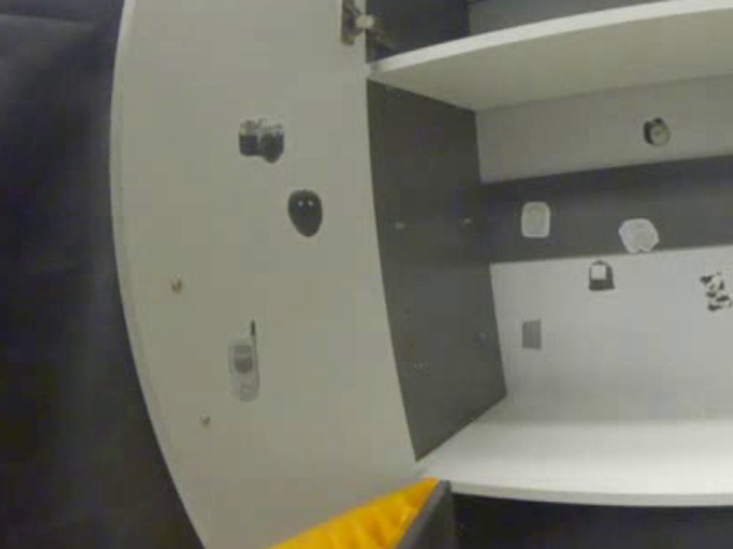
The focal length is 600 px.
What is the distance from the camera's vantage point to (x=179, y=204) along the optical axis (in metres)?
0.340

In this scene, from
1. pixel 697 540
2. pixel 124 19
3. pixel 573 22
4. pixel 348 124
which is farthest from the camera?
pixel 697 540

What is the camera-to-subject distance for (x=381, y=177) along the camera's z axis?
1.835 feet

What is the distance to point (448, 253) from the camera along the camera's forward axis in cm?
68.7

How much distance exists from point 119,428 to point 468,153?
1.945ft

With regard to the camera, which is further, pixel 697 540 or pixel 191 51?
pixel 697 540

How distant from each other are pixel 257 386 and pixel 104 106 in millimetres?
451

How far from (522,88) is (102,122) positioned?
51.1cm

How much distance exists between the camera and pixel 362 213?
52.0cm

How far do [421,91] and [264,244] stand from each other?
0.319 m

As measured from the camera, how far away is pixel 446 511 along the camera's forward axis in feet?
0.483

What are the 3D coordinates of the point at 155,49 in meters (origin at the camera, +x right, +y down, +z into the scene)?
(-0.139, -0.142, 0.315)

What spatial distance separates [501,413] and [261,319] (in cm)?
45.1

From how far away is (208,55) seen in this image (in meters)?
0.354

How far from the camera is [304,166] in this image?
17.67 inches

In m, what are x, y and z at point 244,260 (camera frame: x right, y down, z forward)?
(-0.084, -0.009, 0.391)

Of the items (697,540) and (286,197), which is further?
(697,540)

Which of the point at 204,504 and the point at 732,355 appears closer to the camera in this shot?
the point at 204,504

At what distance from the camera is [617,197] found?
68.3 centimetres

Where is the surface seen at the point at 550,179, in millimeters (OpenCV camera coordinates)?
(239, -144, 731)

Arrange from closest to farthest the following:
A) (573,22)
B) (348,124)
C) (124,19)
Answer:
(124,19) < (573,22) < (348,124)

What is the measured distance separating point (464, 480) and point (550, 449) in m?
0.119

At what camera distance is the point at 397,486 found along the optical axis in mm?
541
